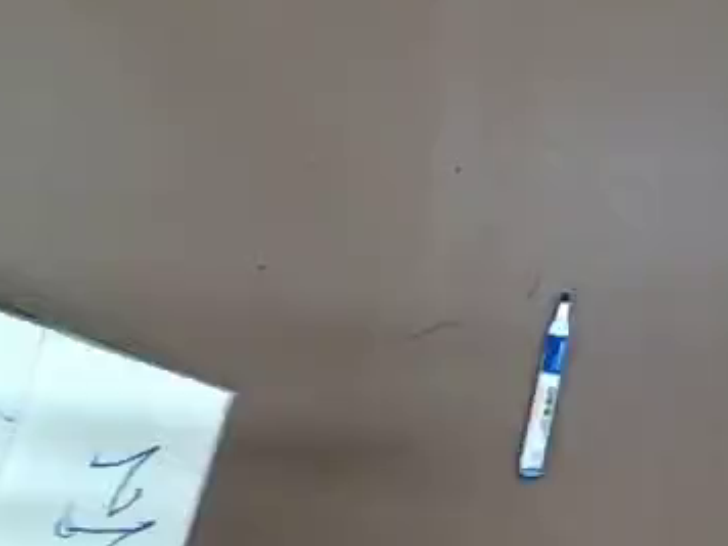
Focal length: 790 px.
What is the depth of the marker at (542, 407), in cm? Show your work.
Actual size ≈ 13.4 cm
Endpoints: (529, 476), (564, 293)
Apparent size = √((564 - 529)² + (476 - 293)²) = 186 px
Distance from the camera = focal length · actual size / apparent size = 790 · 13.4 / 186 = 56.9 cm
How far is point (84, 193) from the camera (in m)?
0.56
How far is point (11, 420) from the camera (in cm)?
56.9
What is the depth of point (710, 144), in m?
0.55
